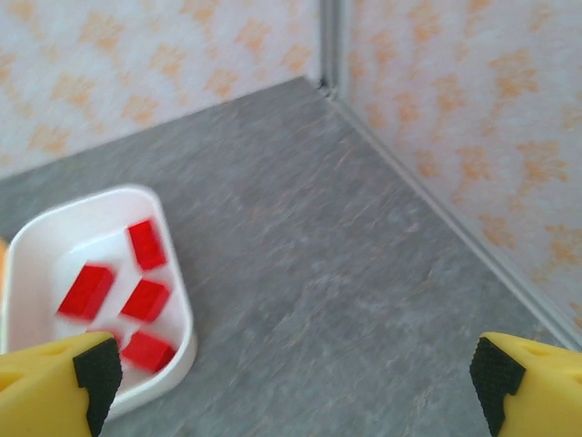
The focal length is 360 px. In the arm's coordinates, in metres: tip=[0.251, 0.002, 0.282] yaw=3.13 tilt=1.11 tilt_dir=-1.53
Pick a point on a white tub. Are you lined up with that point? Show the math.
White tub: at (36, 228)
Spot straight below the gripper: below the picture
Offset right in the picture ≈ -0.321 m
Offset up in the picture ≈ 0.208 m
Picture right, in the arm's axes = (cos(yaw), sin(yaw)) = (cos(3.13), sin(3.13)) = (-1.000, 0.012)
Picture up, in the arm's axes = (-sin(yaw), cos(yaw)) = (-0.012, -1.000)
Move = offset right × picture right + offset up × picture up = -0.321 × (-1.000, 0.012) + 0.208 × (-0.012, -1.000) = (0.319, -0.212) m
Goal = tip + move = (0.251, 0.002) + (0.319, -0.212) = (0.570, -0.210) m
Length of the move = √(0.319² + (-0.212)²) = 0.383 m
Lined up (within 0.02 m)? 0.383 ≥ 0.02, so no
